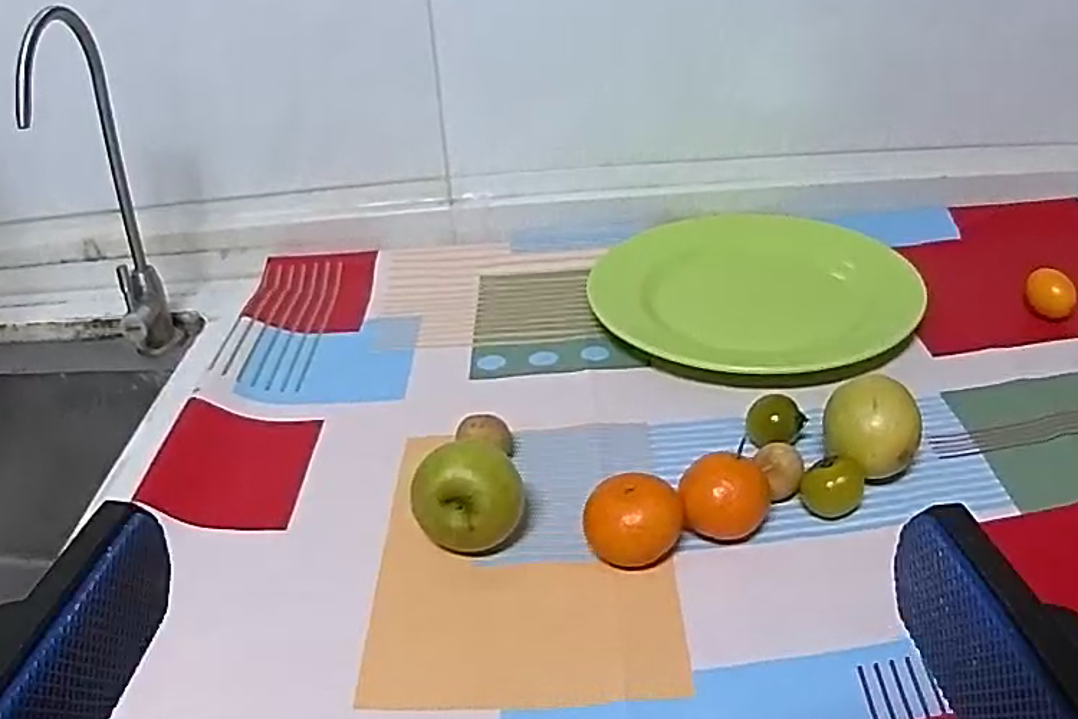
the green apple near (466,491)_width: 4.8 cm
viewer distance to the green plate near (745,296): 56.8 cm
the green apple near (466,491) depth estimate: 36.1 cm
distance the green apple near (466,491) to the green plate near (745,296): 27.6 cm
